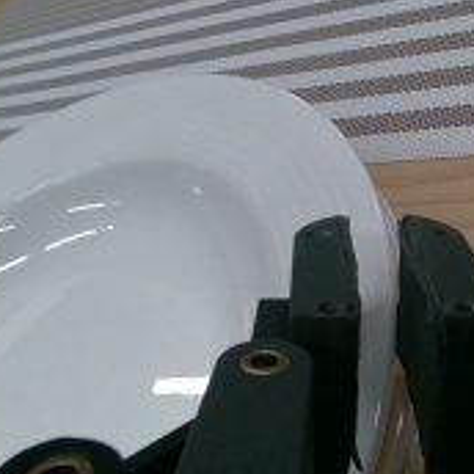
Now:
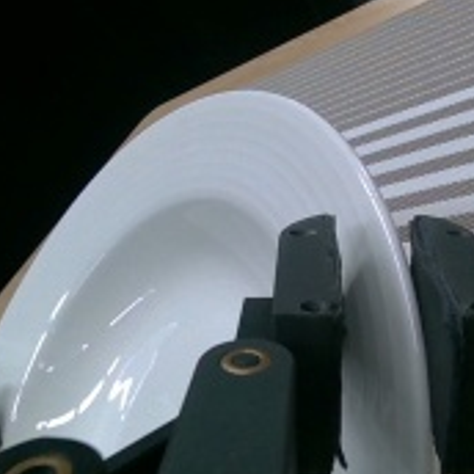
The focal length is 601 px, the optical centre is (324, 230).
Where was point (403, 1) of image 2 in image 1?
out of view
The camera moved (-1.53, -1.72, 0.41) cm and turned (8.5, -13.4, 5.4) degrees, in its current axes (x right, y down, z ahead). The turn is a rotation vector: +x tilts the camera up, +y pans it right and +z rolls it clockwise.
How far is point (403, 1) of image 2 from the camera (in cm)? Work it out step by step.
In image 1: out of view, so can't triangulate
Depth ≈ 49.7 cm
